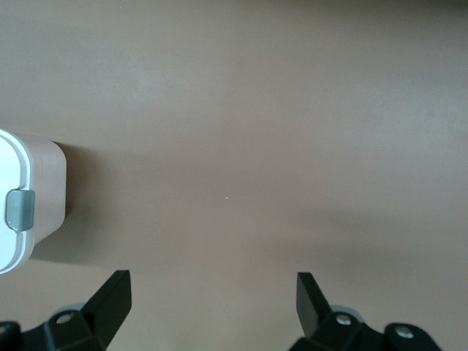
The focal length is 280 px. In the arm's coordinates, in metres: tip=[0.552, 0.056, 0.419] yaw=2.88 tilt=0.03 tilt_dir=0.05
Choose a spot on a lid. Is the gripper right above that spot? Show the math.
Lid: at (17, 190)
Where the gripper would land: (234, 180)
Offset right in the picture ≈ -0.328 m
Offset up in the picture ≈ 0.011 m, after correcting for the viewing angle (in raw pixels, the point is below the landing spot)
Picture right, in the arm's axes = (cos(yaw), sin(yaw)) = (cos(2.88), sin(2.88)) = (-0.966, 0.259)
Picture up, in the arm's axes = (-sin(yaw), cos(yaw)) = (-0.259, -0.966)
Move = offset right × picture right + offset up × picture up = -0.328 × (-0.966, 0.259) + 0.011 × (-0.259, -0.966) = (0.314, -0.096) m
Target = tip + move = (0.552, 0.056) + (0.314, -0.096) = (0.866, -0.040) m
Distance to move = √(0.314² + (-0.096)²) = 0.328 m
Lined up (within 0.02 m)? 0.328 ≥ 0.02, so no
